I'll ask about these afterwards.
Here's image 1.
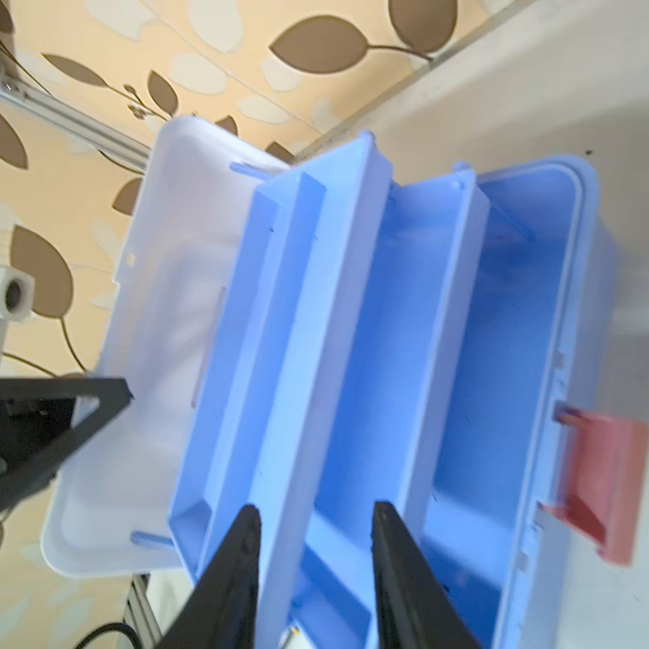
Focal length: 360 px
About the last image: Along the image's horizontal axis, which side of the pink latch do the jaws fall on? left
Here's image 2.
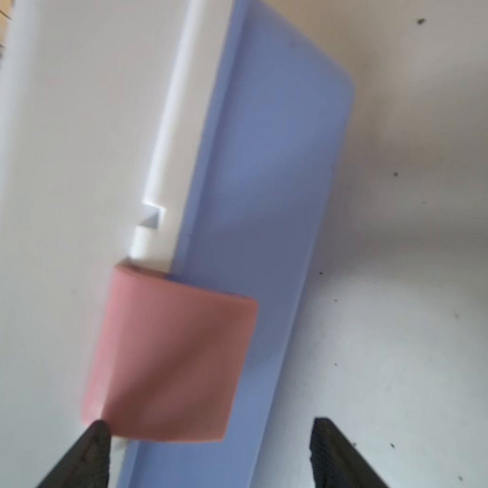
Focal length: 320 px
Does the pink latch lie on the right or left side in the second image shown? left
